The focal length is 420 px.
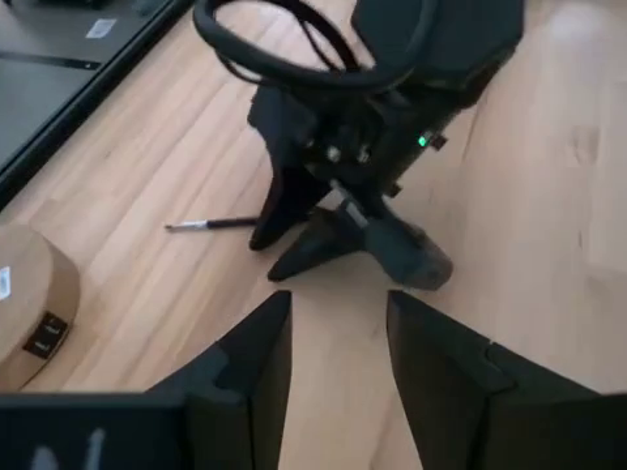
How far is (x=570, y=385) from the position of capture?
63 mm

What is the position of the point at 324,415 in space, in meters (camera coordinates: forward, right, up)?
(0.240, 0.006, -0.103)

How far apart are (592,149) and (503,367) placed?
321 millimetres

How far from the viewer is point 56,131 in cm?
42.0

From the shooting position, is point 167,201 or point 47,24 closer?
point 167,201

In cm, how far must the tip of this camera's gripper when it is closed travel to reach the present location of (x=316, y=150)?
13.1

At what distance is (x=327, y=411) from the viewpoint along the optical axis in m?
0.241

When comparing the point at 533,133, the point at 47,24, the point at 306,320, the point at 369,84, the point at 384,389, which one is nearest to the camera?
the point at 369,84

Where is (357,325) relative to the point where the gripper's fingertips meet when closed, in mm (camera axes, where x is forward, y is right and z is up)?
(158, 20, -37)

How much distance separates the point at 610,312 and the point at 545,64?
238 mm

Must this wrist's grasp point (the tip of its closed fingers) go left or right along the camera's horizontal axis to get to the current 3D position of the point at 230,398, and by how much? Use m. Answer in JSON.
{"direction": "left", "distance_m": 0.019}

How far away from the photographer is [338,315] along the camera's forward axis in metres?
0.274

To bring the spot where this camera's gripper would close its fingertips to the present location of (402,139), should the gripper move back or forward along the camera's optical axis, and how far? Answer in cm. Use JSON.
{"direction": "forward", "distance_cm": 10.1}

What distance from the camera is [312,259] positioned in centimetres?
27.4

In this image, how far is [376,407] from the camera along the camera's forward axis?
0.783ft

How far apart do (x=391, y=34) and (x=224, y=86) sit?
0.300m

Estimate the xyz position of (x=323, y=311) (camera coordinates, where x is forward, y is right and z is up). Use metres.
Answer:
(0.277, 0.006, -0.050)

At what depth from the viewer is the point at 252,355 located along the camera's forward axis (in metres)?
0.070

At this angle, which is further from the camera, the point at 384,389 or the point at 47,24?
the point at 47,24

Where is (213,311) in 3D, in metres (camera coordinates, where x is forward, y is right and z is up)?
(0.289, -0.069, -0.053)

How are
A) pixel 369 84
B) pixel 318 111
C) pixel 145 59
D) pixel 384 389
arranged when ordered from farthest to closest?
1. pixel 145 59
2. pixel 384 389
3. pixel 318 111
4. pixel 369 84

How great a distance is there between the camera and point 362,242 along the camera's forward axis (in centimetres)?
24.2

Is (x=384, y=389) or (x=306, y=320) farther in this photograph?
(x=306, y=320)

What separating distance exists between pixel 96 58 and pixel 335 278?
2.427m

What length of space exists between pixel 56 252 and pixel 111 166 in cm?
11.3

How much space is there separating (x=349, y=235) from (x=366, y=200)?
0.024 metres

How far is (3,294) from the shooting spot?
0.283 m
